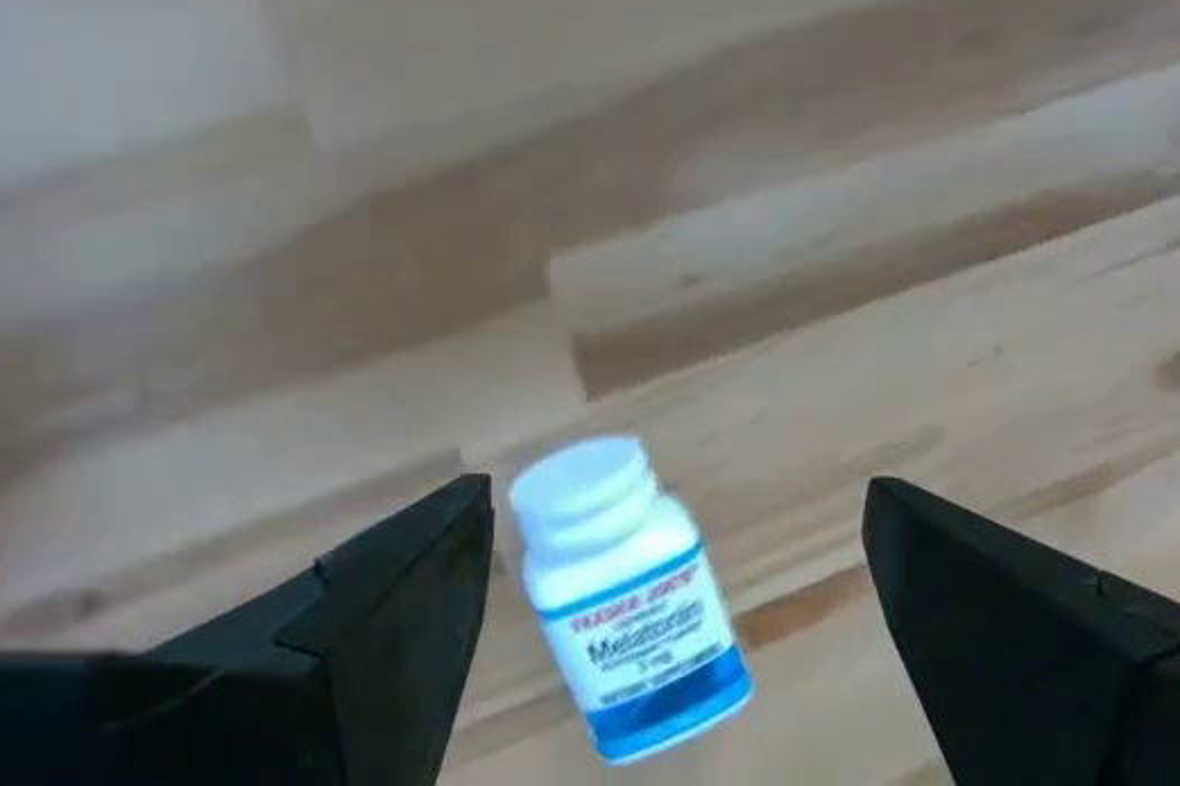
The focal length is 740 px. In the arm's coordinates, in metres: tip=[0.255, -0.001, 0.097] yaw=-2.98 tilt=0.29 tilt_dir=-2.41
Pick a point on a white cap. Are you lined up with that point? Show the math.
White cap: at (574, 494)
Going straight down, the gripper lands at: (570, 378)
Error right in the picture ≈ -0.004 m
Error up in the picture ≈ -0.029 m
Picture right, in the arm's axes = (cos(yaw), sin(yaw)) = (cos(-2.98), sin(-2.98)) = (-0.987, -0.161)
Picture up, in the arm's axes = (-sin(yaw), cos(yaw)) = (0.161, -0.987)
Move = error right × picture right + error up × picture up = -0.004 × (-0.987, -0.161) + (-0.029) × (0.161, -0.987) = (-0.001, 0.029) m
Target = tip + move = (0.255, -0.001) + (-0.001, 0.029) = (0.254, 0.028) m
Length of the move = √((-0.001)² + 0.029²) = 0.029 m
Lined up (within 0.02 m)? 0.029 ≥ 0.02, so no
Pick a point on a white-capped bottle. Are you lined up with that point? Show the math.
White-capped bottle: at (619, 583)
Going straight down, the gripper lands at: (570, 378)
Error right in the picture ≈ 0.006 m
Error up in the picture ≈ -0.049 m
Picture right, in the arm's axes = (cos(yaw), sin(yaw)) = (cos(-2.98), sin(-2.98)) = (-0.987, -0.161)
Picture up, in the arm's axes = (-sin(yaw), cos(yaw)) = (0.161, -0.987)
Move = error right × picture right + error up × picture up = 0.006 × (-0.987, -0.161) + (-0.049) × (0.161, -0.987) = (-0.014, 0.047) m
Target = tip + move = (0.255, -0.001) + (-0.014, 0.047) = (0.241, 0.046) m
Length of the move = √((-0.014)² + 0.047²) = 0.049 m
Lined up (within 0.02 m)? 0.049 ≥ 0.02, so no
